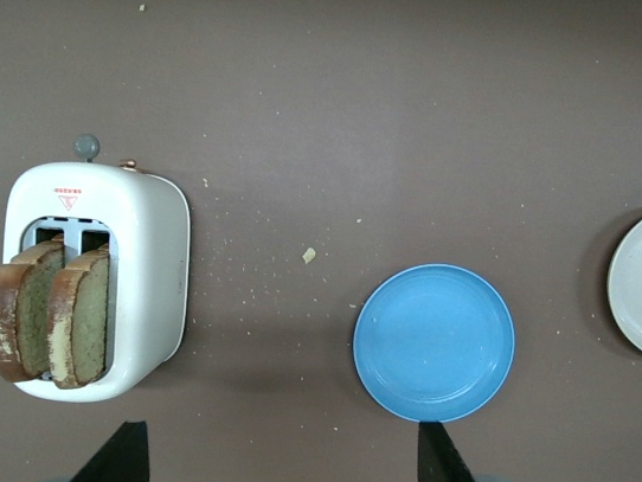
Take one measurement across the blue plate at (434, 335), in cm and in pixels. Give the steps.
Physical size ≈ 19.5 cm
Opposite edges: (354, 342), (513, 342)
Size in the image = 513 − 354 = 159 px
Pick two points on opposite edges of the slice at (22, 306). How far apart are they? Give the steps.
Physical size ≈ 10.7 cm
Opposite edges: (11, 380), (31, 248)
Size in the image = √((31 − 11)² + (380 − 248)²) = 134 px
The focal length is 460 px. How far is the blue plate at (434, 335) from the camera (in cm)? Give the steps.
Depth = focal length × physical size / size in the image = 460 × 19.5 / 159 = 56.4 cm
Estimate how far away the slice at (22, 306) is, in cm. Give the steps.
Depth = focal length × physical size / size in the image = 460 × 10.7 / 134 = 36.7 cm
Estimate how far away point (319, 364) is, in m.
0.581
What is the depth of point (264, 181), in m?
0.566
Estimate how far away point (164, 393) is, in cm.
58.2
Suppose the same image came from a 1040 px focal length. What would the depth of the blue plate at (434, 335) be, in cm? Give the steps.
Depth = focal length × physical size / size in the image = 1040 × 19.5 / 159 = 127.5 cm
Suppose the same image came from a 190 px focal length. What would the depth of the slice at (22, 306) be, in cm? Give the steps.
Depth = focal length × physical size / size in the image = 190 × 10.7 / 134 = 15.2 cm
